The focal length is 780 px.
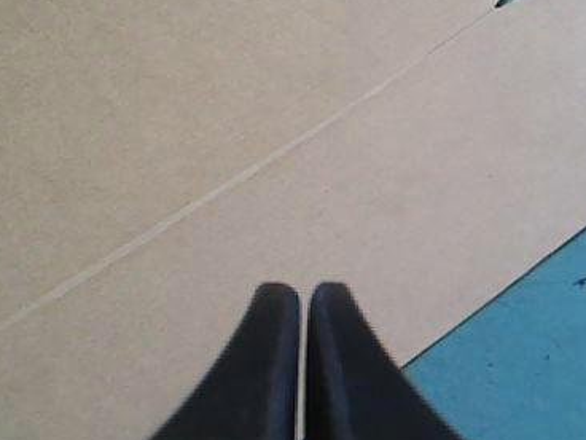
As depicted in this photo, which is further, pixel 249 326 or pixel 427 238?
pixel 427 238

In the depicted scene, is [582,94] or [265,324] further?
[582,94]

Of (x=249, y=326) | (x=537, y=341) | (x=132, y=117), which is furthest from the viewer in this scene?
(x=132, y=117)

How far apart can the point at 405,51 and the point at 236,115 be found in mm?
81

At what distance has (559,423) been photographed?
26.9cm

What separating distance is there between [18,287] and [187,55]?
0.410 feet

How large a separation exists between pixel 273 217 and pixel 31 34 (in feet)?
0.51

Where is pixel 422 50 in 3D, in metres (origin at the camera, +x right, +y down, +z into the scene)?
(0.058, -0.076, 0.347)

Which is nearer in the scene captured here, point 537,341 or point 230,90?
point 537,341

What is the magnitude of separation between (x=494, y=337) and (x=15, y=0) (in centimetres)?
27.0

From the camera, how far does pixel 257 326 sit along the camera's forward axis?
104 millimetres

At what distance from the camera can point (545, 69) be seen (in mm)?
337

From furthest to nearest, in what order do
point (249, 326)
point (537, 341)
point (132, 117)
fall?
point (132, 117) > point (537, 341) > point (249, 326)

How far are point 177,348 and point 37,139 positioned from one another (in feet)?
0.38

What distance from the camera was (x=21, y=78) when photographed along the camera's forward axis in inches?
13.90

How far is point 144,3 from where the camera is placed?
0.37 metres

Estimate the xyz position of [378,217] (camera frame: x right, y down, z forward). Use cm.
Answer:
(3.3, -0.1, 30.9)

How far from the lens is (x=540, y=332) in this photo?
284 millimetres

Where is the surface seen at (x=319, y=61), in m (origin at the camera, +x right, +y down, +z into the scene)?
(0.012, -0.071, 0.348)

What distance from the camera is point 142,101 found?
1.126 ft

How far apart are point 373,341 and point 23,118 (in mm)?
279

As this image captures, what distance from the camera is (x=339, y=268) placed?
300 millimetres

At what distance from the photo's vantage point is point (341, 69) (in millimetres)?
344
